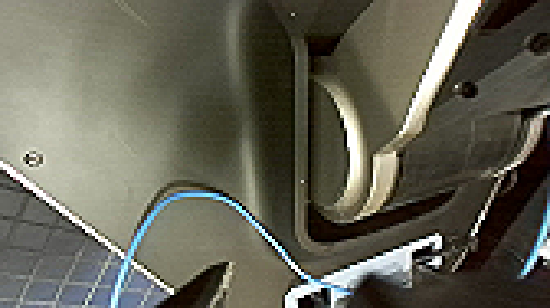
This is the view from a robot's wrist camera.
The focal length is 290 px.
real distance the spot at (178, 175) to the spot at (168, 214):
32 millimetres
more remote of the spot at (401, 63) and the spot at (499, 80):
The spot at (401, 63)
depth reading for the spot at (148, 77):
206 millimetres
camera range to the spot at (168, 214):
230 millimetres
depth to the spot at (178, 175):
229 millimetres
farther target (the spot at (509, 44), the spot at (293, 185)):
The spot at (293, 185)
